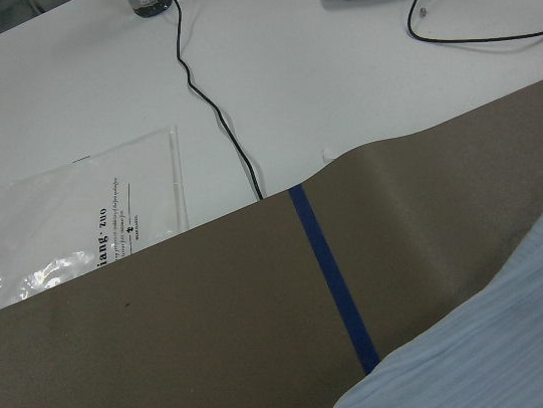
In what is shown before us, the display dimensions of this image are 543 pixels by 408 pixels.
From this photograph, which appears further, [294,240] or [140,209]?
[140,209]

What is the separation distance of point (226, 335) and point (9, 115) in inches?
22.97

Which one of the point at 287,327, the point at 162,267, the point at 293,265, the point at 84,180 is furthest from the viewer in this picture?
the point at 84,180

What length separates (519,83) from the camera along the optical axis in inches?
18.23

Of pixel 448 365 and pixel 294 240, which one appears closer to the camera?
pixel 448 365

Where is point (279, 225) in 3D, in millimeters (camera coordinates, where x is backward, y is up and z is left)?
(-315, -15, -5)

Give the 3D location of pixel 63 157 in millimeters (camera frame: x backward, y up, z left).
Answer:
(-594, 59, 264)

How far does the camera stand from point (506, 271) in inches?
9.81

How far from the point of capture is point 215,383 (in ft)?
0.871

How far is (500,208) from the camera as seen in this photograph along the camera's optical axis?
0.912 ft

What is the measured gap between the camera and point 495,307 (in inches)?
9.41

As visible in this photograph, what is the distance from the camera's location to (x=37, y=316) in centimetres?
32.9

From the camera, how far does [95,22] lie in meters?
0.776

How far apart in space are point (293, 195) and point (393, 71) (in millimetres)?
268

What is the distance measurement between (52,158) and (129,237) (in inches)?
7.97

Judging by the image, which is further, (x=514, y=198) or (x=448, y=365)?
(x=514, y=198)

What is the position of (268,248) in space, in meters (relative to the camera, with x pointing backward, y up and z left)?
(-0.307, -0.030, 0.002)

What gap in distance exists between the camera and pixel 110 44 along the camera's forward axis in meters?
0.723

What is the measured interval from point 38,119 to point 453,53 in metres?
0.548

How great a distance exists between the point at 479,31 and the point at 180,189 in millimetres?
370

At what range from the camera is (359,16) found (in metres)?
0.592

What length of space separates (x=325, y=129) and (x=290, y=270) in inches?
9.58

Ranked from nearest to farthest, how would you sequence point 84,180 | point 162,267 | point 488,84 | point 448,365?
point 448,365
point 162,267
point 488,84
point 84,180
